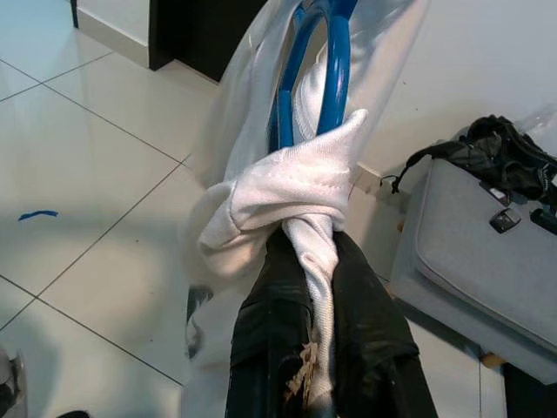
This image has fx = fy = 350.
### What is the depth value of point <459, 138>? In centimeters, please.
105.0

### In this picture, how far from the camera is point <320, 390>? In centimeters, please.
6.2

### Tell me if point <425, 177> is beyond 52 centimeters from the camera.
Yes

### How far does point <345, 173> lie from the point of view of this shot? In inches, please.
3.4

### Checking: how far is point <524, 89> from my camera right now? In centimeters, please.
93.0

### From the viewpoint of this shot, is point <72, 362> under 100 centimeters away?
Yes

